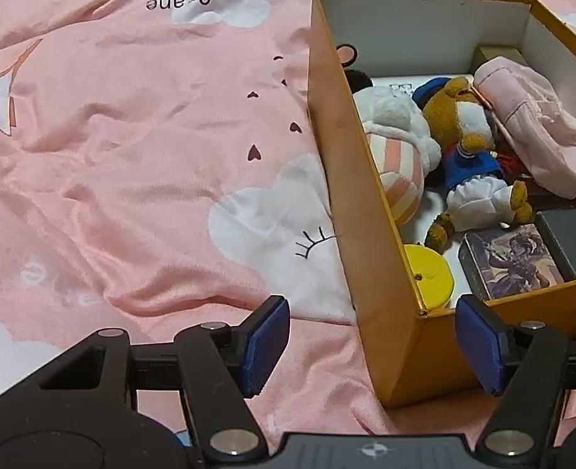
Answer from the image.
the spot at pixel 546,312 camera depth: 19 cm
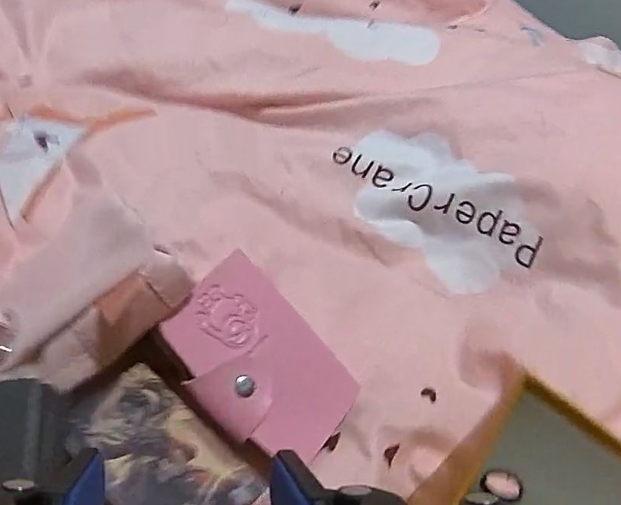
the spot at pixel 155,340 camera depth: 27 cm
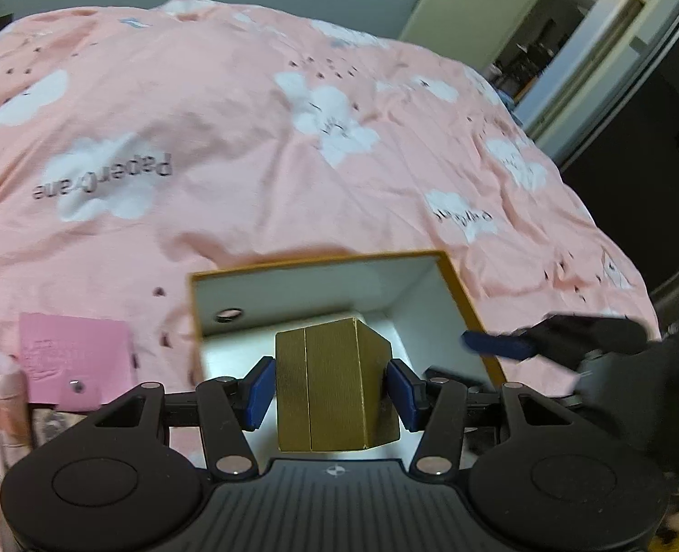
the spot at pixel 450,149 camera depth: 59 cm
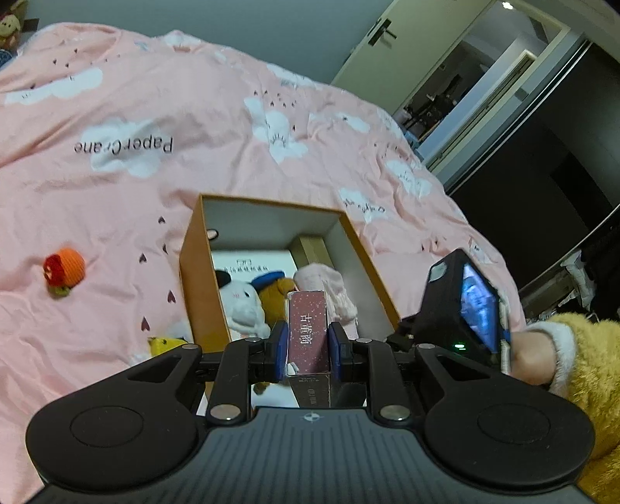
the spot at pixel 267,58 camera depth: 152 cm
